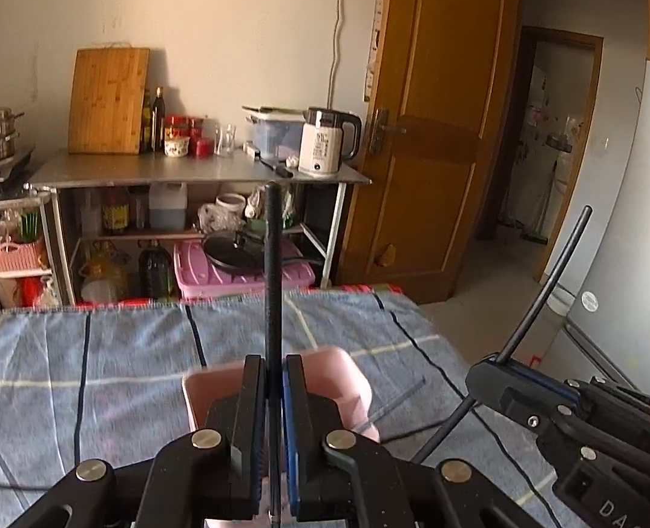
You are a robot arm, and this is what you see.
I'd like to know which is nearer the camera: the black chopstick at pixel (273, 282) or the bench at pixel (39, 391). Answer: black chopstick
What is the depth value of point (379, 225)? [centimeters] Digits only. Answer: 164.1
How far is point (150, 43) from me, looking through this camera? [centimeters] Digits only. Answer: 117.6
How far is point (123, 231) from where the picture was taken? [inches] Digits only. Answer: 53.6
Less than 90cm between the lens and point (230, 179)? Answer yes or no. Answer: no
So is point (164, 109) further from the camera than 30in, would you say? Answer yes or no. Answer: yes
